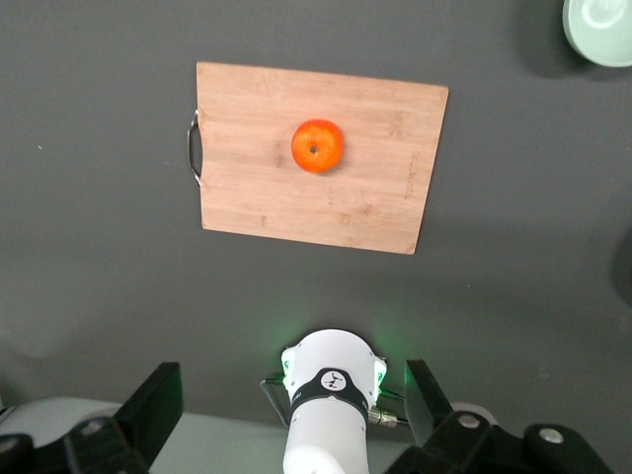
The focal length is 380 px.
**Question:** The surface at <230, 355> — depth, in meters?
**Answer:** Approx. 0.701 meters.

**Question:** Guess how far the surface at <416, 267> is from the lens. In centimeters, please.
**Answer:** Approx. 59.9 centimeters.

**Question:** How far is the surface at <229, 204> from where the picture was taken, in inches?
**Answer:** Approx. 22.6 inches.

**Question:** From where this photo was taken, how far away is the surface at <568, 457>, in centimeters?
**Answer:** Approx. 8.9 centimeters.

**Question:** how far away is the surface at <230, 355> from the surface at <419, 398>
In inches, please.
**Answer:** Approx. 24.6 inches.

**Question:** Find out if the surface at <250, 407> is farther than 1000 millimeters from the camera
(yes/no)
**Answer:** No.

